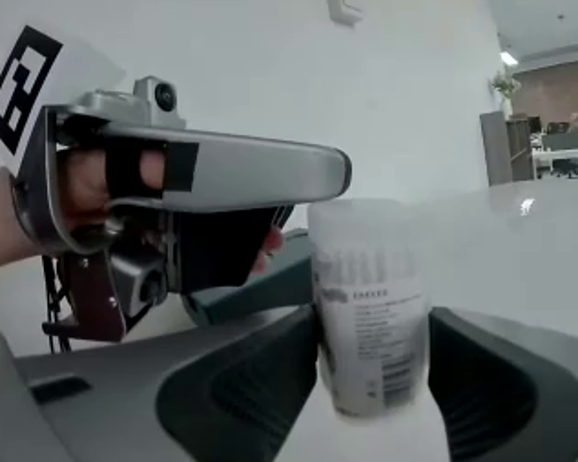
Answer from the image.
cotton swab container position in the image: (367, 309)
